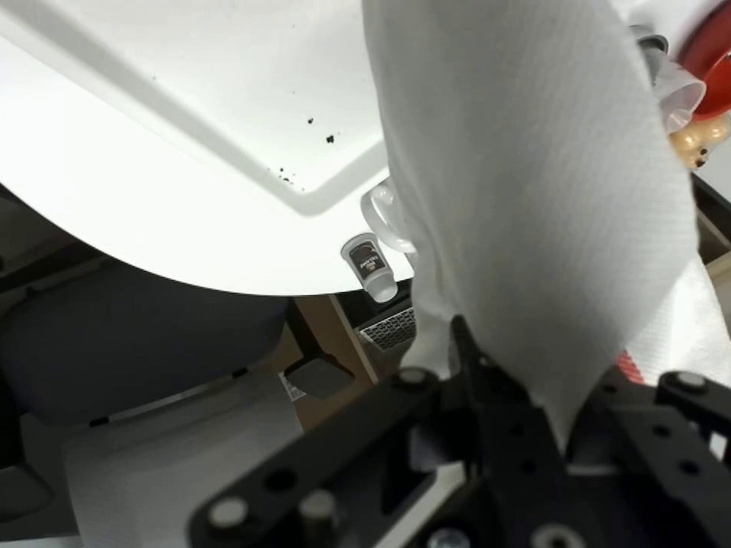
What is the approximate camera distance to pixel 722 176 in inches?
45.16

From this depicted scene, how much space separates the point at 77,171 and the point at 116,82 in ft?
0.282

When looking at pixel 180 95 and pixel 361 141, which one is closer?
pixel 180 95

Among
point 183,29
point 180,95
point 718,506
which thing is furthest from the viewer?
point 180,95

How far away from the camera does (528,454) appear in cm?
8.7

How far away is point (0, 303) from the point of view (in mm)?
1435

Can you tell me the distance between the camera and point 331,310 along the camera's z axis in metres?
1.555

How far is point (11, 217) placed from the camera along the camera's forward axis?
4.035ft

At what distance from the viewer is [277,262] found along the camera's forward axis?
588mm

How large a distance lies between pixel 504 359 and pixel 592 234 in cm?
3.5

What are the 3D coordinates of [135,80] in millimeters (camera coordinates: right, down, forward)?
(-135, -115, 342)

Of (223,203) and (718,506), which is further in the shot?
(223,203)

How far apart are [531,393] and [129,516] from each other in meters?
1.129

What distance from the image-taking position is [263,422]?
45.56 inches

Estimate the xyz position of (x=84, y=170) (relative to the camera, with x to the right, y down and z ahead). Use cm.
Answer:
(-18.5, -6.8, 38.5)

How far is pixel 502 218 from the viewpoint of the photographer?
0.125 m

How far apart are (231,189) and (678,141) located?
506mm

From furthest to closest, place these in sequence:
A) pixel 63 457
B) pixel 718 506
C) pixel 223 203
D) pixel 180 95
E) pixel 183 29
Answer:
1. pixel 63 457
2. pixel 223 203
3. pixel 180 95
4. pixel 183 29
5. pixel 718 506

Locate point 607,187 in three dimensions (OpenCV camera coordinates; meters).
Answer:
(0.050, -0.018, 0.112)

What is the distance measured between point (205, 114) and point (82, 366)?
0.709 metres

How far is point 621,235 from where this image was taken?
11.2 cm

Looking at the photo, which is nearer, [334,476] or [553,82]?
[334,476]

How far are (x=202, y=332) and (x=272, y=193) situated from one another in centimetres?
61.8
